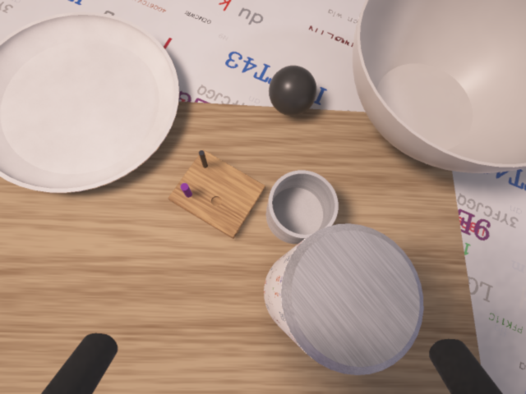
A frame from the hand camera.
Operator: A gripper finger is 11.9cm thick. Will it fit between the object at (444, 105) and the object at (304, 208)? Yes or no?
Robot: no
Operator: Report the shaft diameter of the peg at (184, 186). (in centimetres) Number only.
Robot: 0.6
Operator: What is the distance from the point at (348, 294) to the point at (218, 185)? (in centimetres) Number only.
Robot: 15.8
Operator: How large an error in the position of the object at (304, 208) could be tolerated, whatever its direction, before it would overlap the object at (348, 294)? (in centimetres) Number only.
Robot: 0.5
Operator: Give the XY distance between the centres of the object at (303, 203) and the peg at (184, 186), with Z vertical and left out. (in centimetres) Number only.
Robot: 9.1
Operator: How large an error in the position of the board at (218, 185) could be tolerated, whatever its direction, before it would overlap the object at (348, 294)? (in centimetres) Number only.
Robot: 3.9
